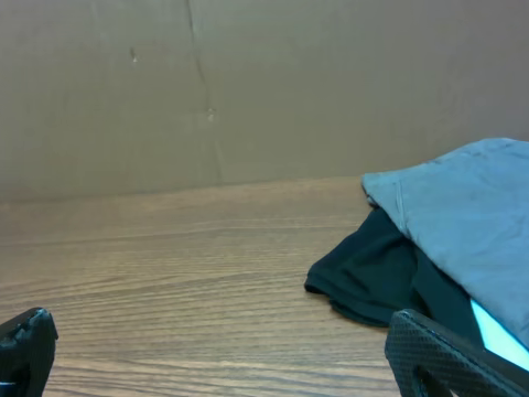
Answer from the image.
### How distant is the grey garment @ <482, 204> from the gripper fingertips in metres?
0.415

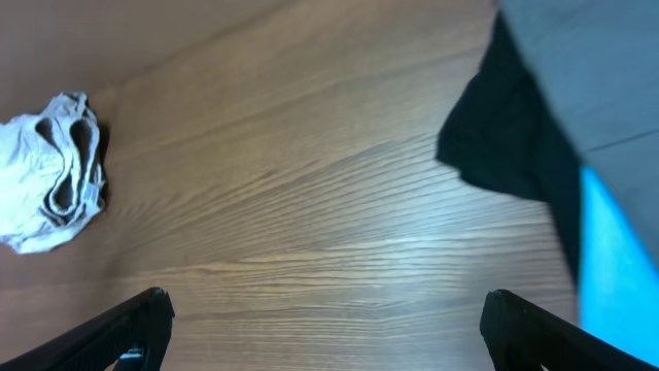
### How distant is the black garment @ <505, 144> from the gripper fingertips in metres?
0.328

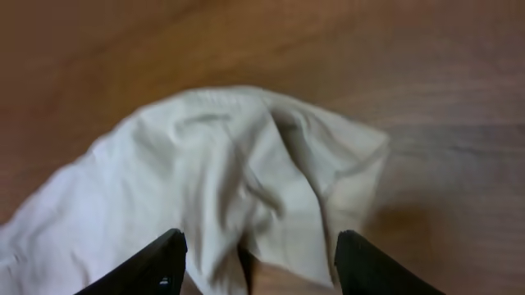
### How distant is the cloth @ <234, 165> from the gripper fingertips in metres?
0.070

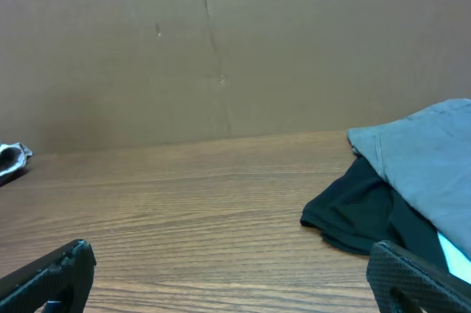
### How distant is the grey garment @ <446, 154> from the gripper fingertips in metres?
0.413

